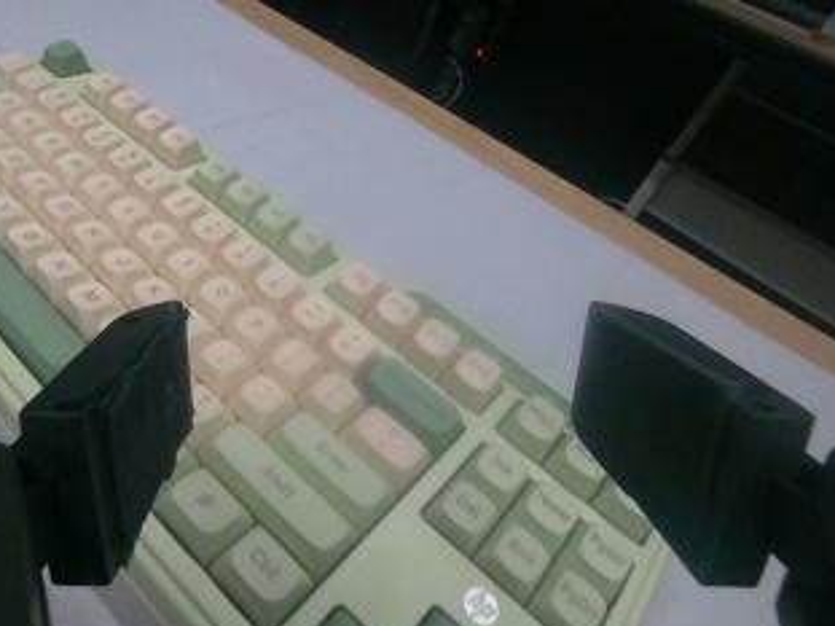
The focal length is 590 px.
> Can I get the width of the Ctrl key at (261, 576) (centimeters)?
2.2 cm
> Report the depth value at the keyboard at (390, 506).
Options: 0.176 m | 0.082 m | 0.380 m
0.176 m
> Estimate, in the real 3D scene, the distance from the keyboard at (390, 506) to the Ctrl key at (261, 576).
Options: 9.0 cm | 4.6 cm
4.6 cm
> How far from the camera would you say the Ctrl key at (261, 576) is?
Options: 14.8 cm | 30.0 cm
14.8 cm
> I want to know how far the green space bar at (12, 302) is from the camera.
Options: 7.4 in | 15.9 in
7.4 in
